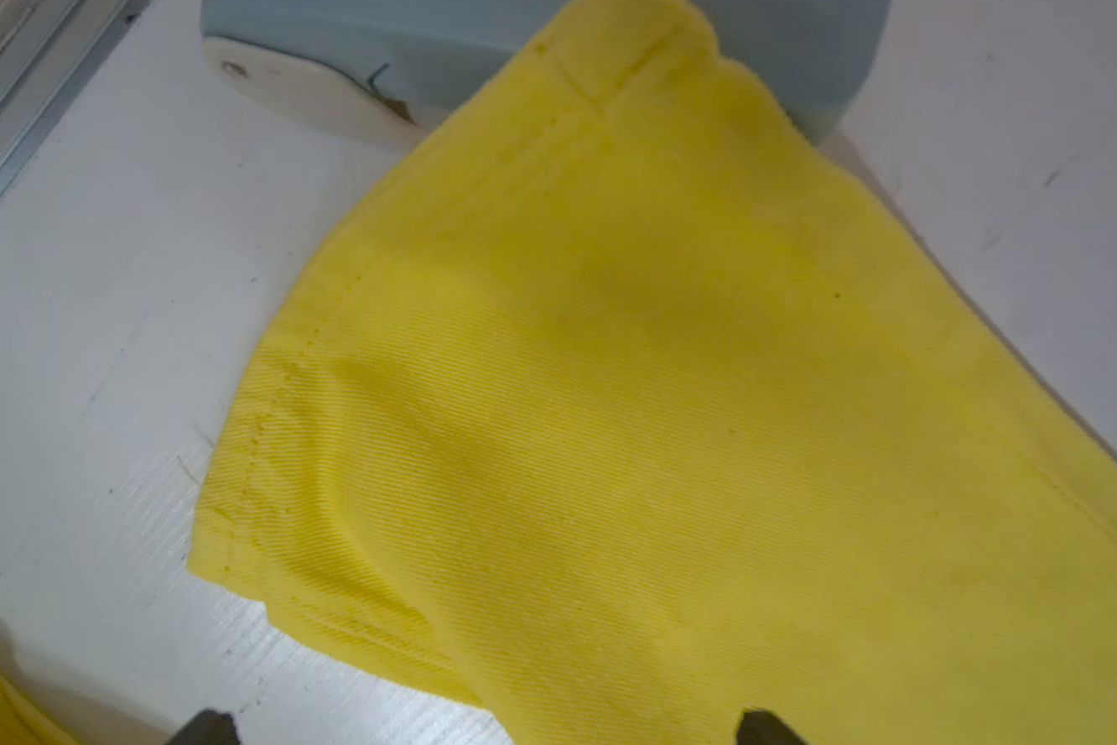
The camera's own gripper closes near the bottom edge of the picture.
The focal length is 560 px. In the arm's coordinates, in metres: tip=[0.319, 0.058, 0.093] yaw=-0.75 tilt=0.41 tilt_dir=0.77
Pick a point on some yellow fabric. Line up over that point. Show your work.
Yellow fabric: at (643, 468)
Going straight down, the gripper lands at: (482, 594)
Offset right in the picture ≈ 0.046 m
Offset up in the picture ≈ 0.033 m
Picture right, in the arm's axes = (cos(yaw), sin(yaw)) = (cos(-0.75), sin(-0.75)) = (0.732, -0.682)
Picture up, in the arm's axes = (-sin(yaw), cos(yaw)) = (0.682, 0.732)
Move = offset right · picture right + offset up · picture up = 0.046 · (0.732, -0.682) + 0.033 · (0.682, 0.732) = (0.056, -0.007) m
New position = tip + move = (0.319, 0.058) + (0.056, -0.007) = (0.375, 0.051) m
Distance to move = √(0.056² + (-0.007)²) = 0.056 m
Already lined up (within 0.02 m)? 0.056 ≥ 0.02, so no
